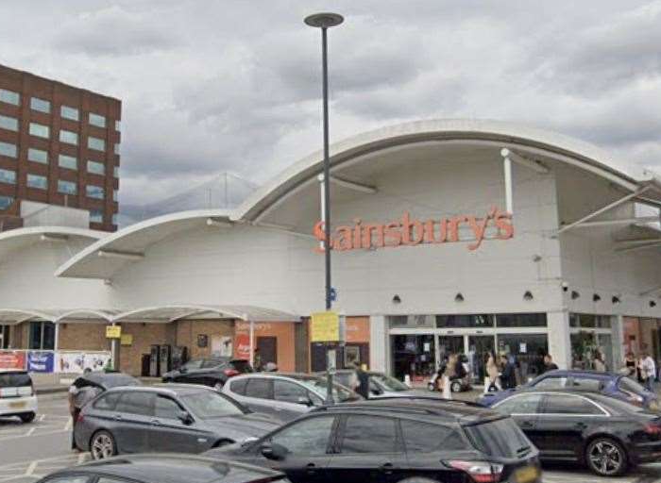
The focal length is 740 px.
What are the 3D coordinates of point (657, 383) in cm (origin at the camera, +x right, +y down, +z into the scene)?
(1369, 607, 3325)

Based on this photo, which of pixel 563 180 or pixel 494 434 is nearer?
pixel 494 434

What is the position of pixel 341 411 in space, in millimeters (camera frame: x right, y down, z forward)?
(108, 1867, 8108)

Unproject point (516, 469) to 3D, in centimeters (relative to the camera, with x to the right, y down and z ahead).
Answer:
(176, 220, 735)

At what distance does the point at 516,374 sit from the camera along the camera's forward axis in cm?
2706

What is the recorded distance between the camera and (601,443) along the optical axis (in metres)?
12.8

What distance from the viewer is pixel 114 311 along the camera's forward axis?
36.9m

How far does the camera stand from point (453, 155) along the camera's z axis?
2913 cm

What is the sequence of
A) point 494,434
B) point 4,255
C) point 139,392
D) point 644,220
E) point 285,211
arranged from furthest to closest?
point 4,255
point 285,211
point 644,220
point 139,392
point 494,434

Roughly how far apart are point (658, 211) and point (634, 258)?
7768 millimetres

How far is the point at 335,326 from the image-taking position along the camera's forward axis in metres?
13.4

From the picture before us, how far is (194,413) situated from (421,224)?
17692 millimetres

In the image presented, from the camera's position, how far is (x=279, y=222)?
32.5 metres

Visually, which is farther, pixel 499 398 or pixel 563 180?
pixel 563 180

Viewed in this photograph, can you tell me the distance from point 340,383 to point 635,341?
22.3 m

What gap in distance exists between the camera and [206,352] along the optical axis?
34.3 metres

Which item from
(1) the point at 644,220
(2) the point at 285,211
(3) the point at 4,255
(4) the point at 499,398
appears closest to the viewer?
(4) the point at 499,398

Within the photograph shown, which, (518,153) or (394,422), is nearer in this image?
(394,422)

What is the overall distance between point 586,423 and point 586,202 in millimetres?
19070

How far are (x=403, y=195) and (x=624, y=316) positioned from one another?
11.7 meters

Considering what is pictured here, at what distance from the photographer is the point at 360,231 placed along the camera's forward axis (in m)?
29.6

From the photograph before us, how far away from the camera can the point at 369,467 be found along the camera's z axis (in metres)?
7.47

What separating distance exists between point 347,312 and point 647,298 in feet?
52.9
